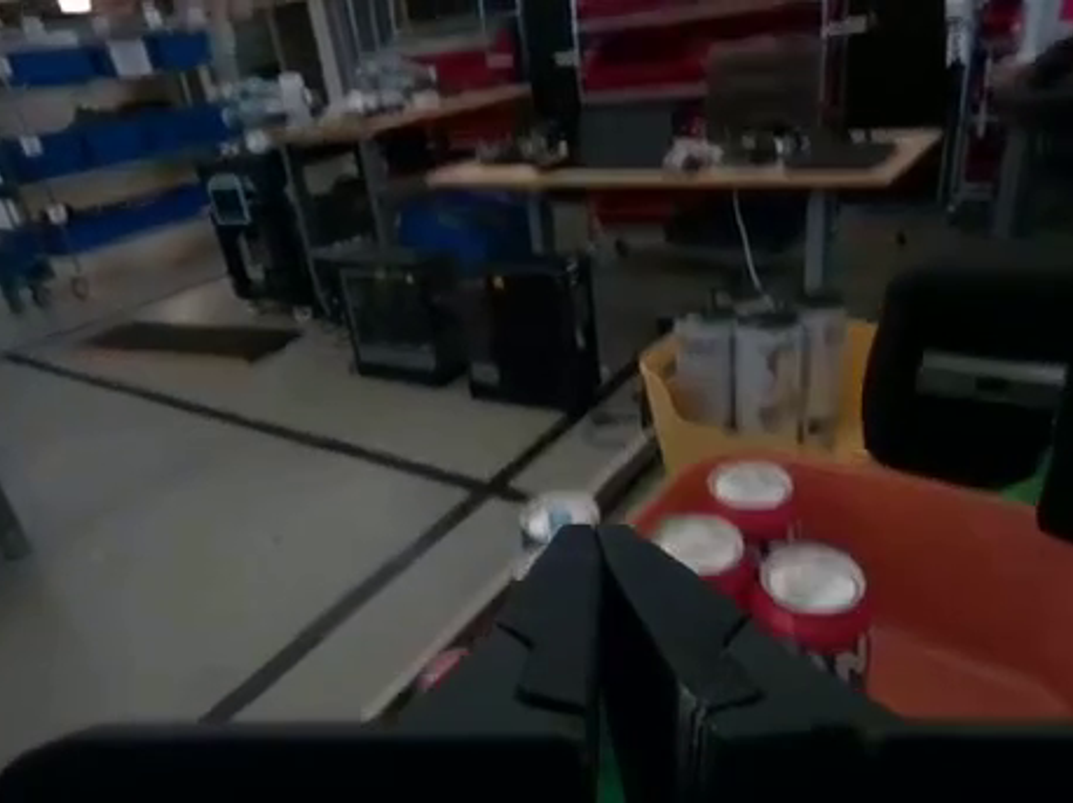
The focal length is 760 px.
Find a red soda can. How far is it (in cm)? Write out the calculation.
Position in the image: (748, 483)
Endpoints: (715, 504), (793, 504)
Span in pixels = 793 − 715 = 78 px
Physical span ≈ 4.9 cm
Distance from the camera = focal length × physical span / span in pixels = 760 × 4.9 / 78 = 47.7 cm
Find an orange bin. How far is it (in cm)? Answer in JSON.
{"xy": [1013, 640], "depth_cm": 47.9}
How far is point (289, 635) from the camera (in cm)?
189.8
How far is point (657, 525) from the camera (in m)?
0.517
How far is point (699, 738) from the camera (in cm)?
6.1
